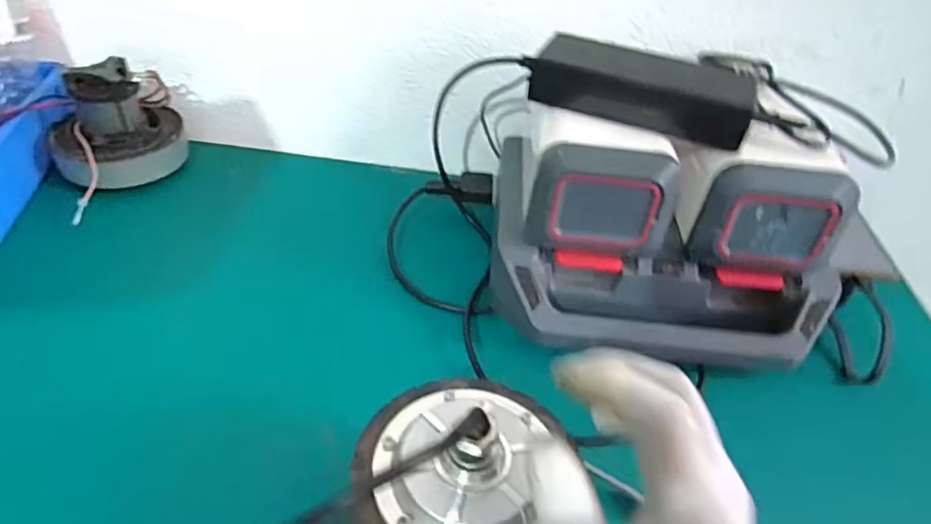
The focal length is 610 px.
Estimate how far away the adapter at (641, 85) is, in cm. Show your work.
Endpoints: (533, 62), (753, 117)
Actual size ≈ 18.3 cm
Size in the image = √((753 - 533)² + (117 - 62)²) = 227 px
Depth = focal length · actual size / size in the image = 610 · 18.3 / 227 = 49.2 cm
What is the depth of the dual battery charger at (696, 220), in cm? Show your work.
Endpoints: (493, 206), (857, 206)
Actual size ≈ 29.8 cm
Size in the image = 857 - 493 = 364 px
Depth = focal length · actual size / size in the image = 610 · 29.8 / 364 = 49.9 cm
